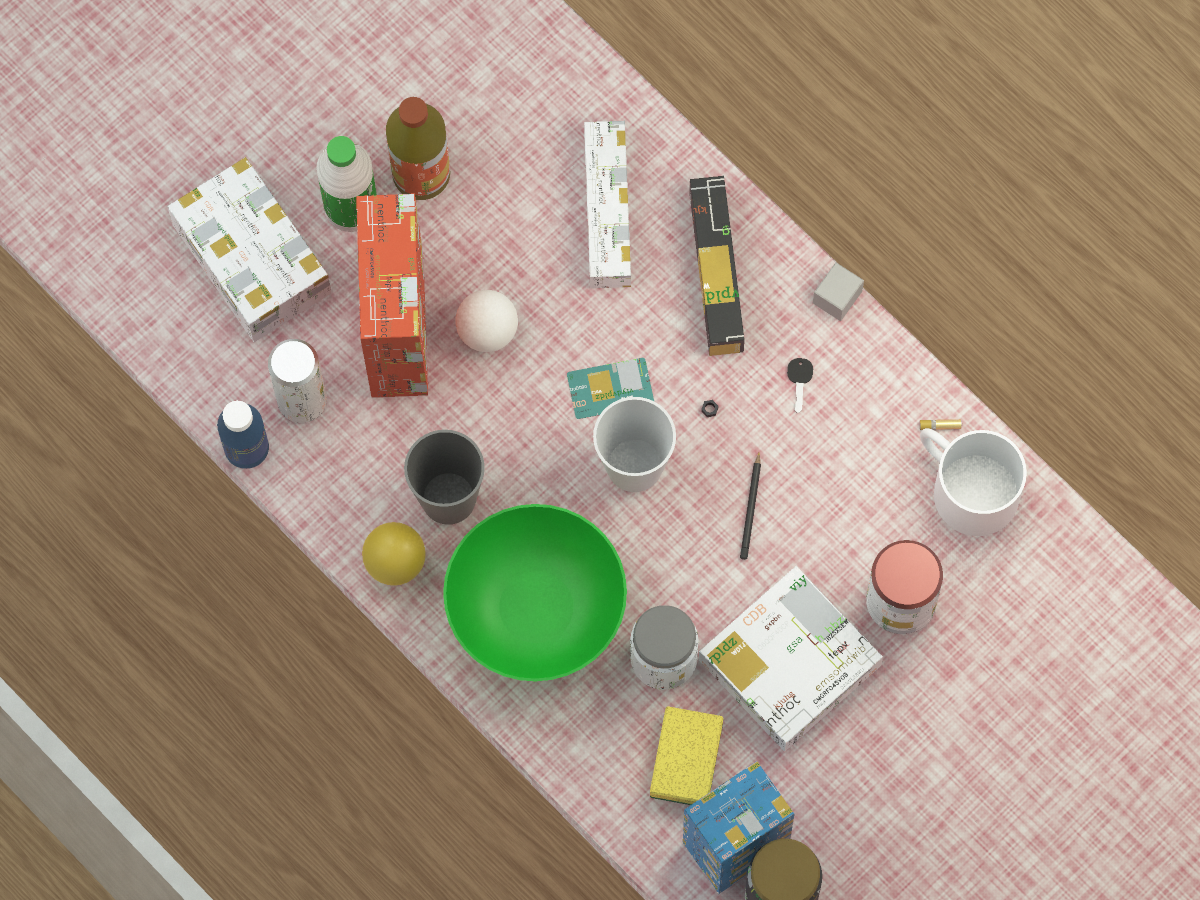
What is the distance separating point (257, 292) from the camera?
467.9 cm

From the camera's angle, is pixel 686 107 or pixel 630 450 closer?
pixel 630 450

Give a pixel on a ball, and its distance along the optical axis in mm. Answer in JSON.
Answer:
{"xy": [393, 553], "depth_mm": 4590}

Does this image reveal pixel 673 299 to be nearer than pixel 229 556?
Yes

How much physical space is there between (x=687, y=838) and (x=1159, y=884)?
0.492 metres

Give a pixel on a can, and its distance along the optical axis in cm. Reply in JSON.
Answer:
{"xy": [904, 586], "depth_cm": 453.0}

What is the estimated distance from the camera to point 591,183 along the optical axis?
473.6cm

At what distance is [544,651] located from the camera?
4.619 m

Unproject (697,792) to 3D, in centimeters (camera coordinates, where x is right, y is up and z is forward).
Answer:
(10.1, -35.4, 455.5)

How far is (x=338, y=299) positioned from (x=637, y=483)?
39.5 centimetres

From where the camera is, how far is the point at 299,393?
4.599 metres

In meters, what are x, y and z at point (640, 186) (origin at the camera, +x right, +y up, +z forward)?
(0.044, 0.286, 4.777)

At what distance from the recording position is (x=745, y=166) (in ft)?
18.357

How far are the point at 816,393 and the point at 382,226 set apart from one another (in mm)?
511

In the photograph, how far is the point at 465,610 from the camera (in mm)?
4612

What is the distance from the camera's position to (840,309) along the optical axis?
4694mm

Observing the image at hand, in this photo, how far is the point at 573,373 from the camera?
185.60 inches

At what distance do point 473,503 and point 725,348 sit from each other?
323 mm
